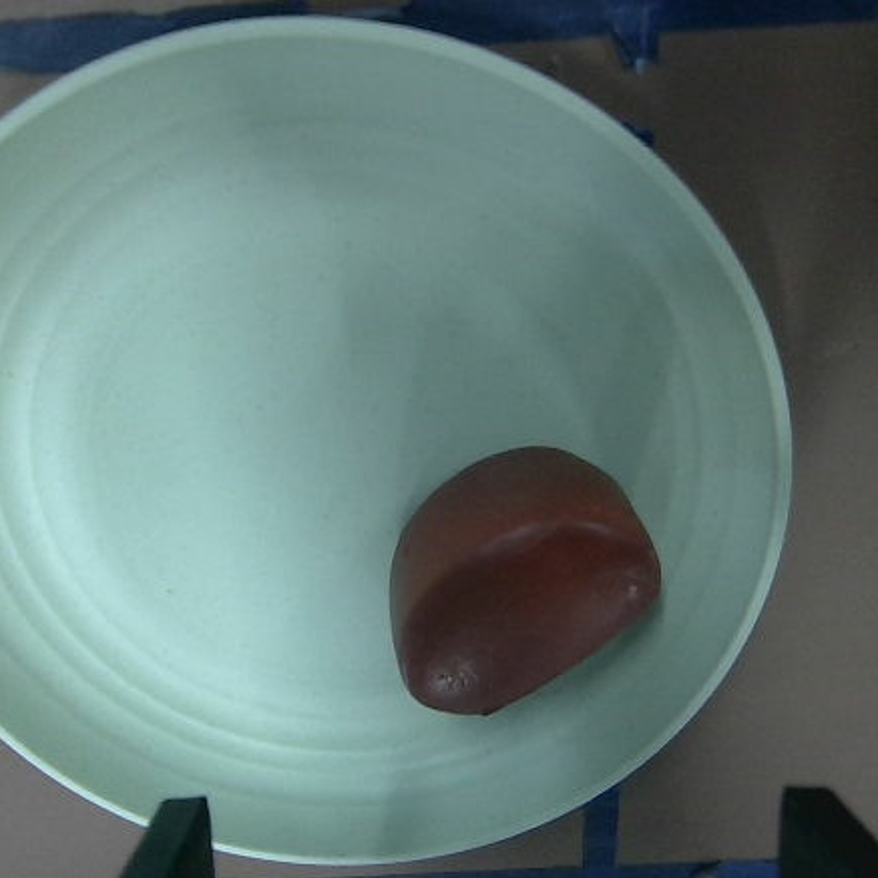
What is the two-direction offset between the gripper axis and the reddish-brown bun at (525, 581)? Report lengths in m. 0.010 right, then 0.034 up
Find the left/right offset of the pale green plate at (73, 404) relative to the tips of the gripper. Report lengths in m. 0.092 left
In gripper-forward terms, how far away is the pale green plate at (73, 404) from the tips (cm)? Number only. 6.2
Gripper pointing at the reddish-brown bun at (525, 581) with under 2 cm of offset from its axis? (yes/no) no
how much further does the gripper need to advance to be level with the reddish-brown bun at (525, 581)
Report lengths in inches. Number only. 1.5
